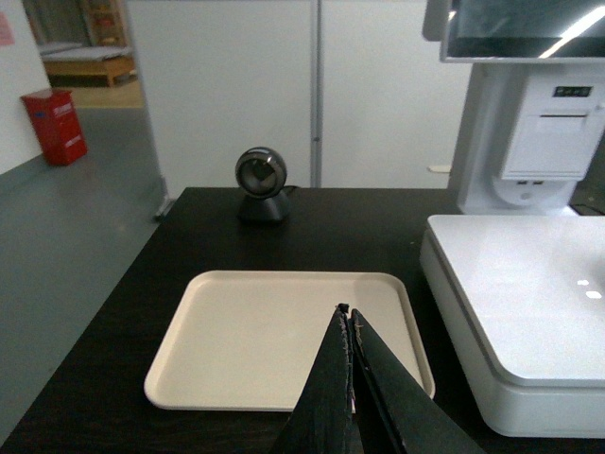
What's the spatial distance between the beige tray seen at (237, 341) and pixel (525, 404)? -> It's about 30.9 cm.
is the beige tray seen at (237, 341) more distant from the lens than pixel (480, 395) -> yep
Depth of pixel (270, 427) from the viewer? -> Maybe 37.3 cm.
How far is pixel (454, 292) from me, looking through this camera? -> It's roughly 43.5 cm from the lens.
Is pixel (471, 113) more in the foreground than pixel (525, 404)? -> nope
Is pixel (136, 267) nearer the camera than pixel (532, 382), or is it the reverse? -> I'd say pixel (532, 382).
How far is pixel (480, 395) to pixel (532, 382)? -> About 5.6 cm.
